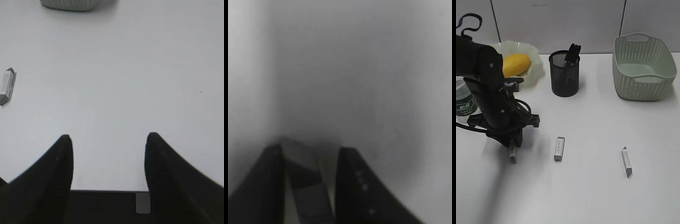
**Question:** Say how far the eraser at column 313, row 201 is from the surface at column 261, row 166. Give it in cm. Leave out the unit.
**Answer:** 2.4

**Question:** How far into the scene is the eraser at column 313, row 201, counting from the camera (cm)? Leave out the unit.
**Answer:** 11.8

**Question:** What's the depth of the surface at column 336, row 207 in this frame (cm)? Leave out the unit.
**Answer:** 11.9

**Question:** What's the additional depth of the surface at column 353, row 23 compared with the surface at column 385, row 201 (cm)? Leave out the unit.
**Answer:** 2.2

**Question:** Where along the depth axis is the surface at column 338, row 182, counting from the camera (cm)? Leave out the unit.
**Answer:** 11.4

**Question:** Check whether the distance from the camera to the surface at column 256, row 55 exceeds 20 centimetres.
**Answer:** no

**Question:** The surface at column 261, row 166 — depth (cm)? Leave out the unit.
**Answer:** 10.2

